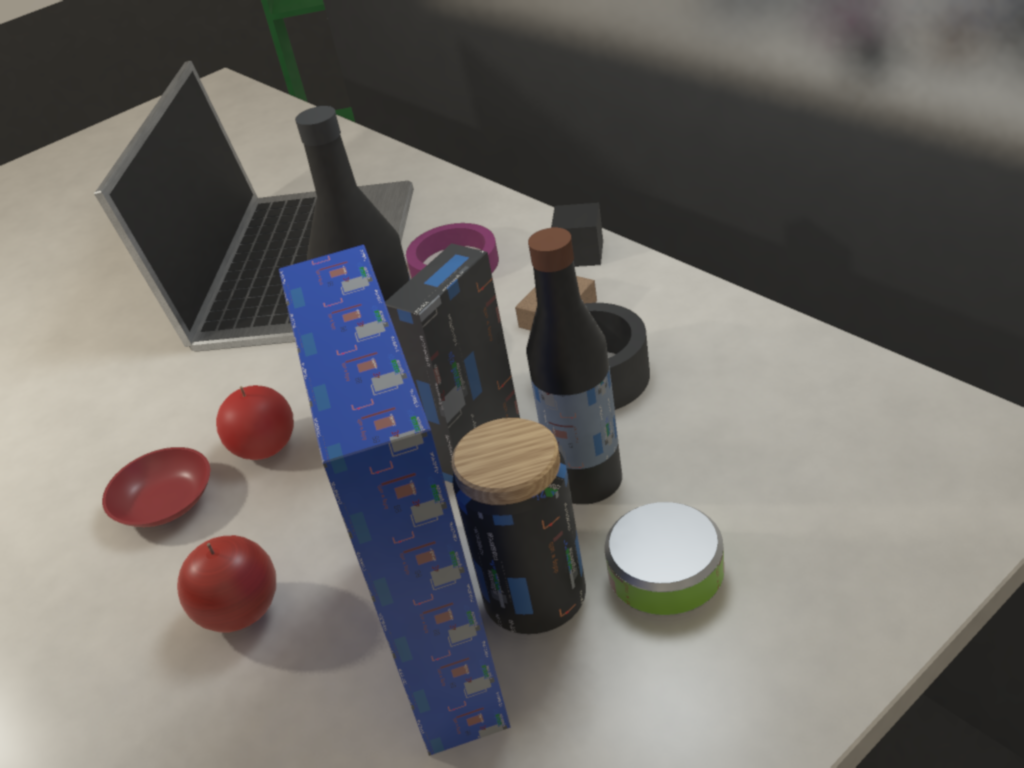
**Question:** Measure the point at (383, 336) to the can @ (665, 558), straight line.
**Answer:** Around 27.7 centimetres.

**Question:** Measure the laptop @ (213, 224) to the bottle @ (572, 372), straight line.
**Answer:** Around 59.8 centimetres.

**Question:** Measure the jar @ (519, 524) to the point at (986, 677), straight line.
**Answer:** Around 99.6 centimetres.

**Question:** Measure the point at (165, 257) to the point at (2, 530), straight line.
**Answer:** Around 31.0 centimetres.

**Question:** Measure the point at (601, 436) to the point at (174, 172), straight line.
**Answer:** Around 59.4 centimetres.

